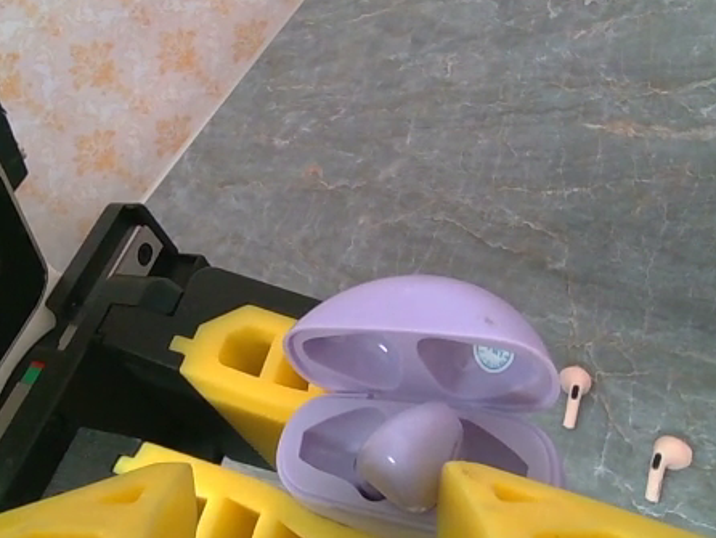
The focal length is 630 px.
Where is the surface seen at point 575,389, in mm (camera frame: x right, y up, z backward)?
(116, -64, -345)

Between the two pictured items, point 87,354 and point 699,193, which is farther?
point 699,193

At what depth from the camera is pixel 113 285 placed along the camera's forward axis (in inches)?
6.11

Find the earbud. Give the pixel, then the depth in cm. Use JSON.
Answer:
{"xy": [408, 452], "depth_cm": 10.0}

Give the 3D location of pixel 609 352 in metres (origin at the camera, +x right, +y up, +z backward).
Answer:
(0.137, -0.046, -0.353)

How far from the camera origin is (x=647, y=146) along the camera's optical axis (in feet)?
1.300

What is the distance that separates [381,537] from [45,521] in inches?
2.41

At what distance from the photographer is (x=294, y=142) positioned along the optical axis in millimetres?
558

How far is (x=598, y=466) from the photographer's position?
331mm

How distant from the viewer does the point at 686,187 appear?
0.374m

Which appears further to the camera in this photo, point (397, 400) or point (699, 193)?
point (699, 193)

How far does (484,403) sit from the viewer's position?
0.115 m

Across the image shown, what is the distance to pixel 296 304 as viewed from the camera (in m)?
0.148

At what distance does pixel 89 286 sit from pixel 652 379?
291 mm

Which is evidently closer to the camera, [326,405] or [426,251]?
[326,405]

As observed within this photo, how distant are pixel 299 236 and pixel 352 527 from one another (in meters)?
0.401

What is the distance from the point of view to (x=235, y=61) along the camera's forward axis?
0.722 metres

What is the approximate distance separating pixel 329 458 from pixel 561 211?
12.86 inches
